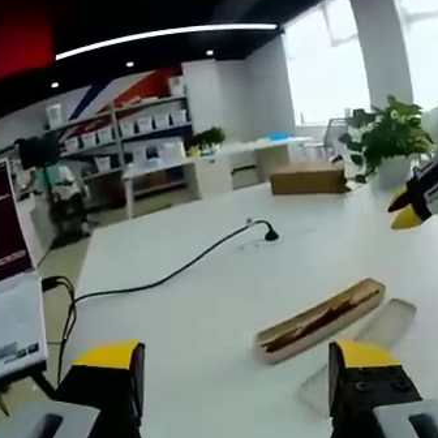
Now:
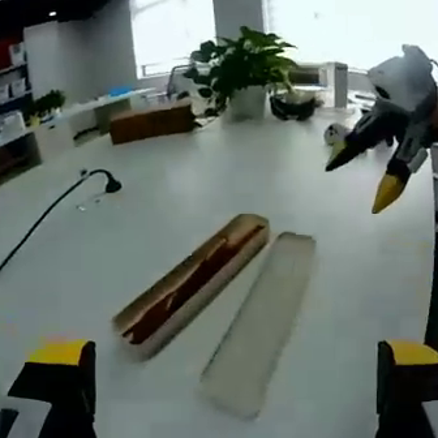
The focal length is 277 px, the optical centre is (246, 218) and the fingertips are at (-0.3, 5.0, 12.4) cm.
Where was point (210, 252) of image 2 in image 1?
[337, 303]
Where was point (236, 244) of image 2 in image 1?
[357, 301]
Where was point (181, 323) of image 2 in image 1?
[303, 348]
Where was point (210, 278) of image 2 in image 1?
[330, 321]
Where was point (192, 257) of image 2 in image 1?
[324, 304]
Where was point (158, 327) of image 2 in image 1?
[285, 346]
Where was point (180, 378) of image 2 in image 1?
[290, 383]
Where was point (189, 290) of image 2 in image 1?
[314, 326]
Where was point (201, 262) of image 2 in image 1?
[328, 309]
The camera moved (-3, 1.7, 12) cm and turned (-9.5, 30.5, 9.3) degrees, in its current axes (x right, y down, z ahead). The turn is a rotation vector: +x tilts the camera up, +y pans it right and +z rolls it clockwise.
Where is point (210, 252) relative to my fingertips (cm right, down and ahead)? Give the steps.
Same point in image 1: (337, 303)
Lens distortion: too large to triangulate
Depth by eye ≈ 33.1 cm
Right of the camera = (x − centre x) × depth / focal length = (210 − 246) × 33.1 / 277 = -4.3 cm
Down from the camera = (y − centre y) × depth / focal length = (252 − 218) × 33.1 / 277 = 4.1 cm
From the fingertips = (right, down, depth) − fingertips = (-4.3, 4.1, 33.1) − (-0.3, 5.0, 12.4) = (-4.0, -0.9, 20.7) cm
Is that point where the fingertips would close? no
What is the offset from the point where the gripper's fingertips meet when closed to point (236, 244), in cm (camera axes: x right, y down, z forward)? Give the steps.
Same point in image 1: (357, 301)
Lens distortion: too large to triangulate
Depth by eye ≈ 34.6 cm
Right of the camera = (x − centre x) × depth / focal length = (236 − 246) × 34.6 / 277 = -1.2 cm
Down from the camera = (y − centre y) × depth / focal length = (244 − 218) × 34.6 / 277 = 3.2 cm
From the fingertips = (right, down, depth) − fingertips = (-1.2, 3.2, 34.6) − (-0.3, 5.0, 12.4) = (-0.9, -1.8, 22.2) cm
Is that point where the fingertips would close? no
